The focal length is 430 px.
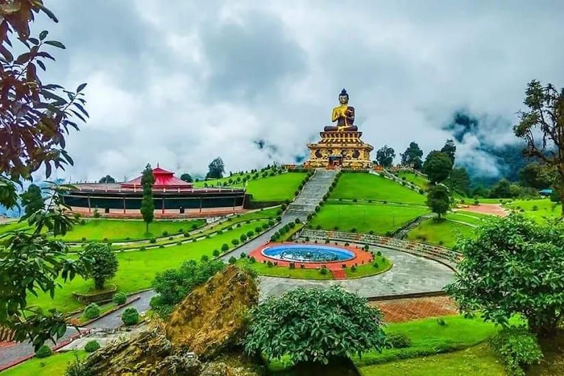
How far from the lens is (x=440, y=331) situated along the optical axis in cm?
1593

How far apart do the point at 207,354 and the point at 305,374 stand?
2433 millimetres

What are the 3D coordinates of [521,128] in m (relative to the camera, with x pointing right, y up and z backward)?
(12.63, 3.14, -22.56)

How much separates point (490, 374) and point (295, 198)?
1884 inches

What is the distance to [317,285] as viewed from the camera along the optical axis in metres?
25.9

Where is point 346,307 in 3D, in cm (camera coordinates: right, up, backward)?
(160, -294, -1054)

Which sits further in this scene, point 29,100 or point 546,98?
point 546,98

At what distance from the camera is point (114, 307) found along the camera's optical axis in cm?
2231

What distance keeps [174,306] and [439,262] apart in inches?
874

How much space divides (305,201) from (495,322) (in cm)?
4521

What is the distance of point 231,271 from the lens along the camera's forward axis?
1239cm

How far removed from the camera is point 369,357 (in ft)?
40.7

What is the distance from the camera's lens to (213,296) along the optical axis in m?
12.2

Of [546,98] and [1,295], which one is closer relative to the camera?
[1,295]

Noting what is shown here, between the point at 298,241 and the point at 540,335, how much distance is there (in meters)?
27.6

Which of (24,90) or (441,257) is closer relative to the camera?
(24,90)

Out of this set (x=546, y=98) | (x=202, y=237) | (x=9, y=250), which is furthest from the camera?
(x=202, y=237)

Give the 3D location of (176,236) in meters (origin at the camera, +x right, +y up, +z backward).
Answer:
(-10.42, -4.79, -42.09)

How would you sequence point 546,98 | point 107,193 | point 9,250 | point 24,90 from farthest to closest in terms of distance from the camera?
point 107,193 → point 546,98 → point 9,250 → point 24,90

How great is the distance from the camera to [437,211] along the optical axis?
1575 inches

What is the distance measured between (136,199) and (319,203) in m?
22.8

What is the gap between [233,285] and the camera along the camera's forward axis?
1202cm

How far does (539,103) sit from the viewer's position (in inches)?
872
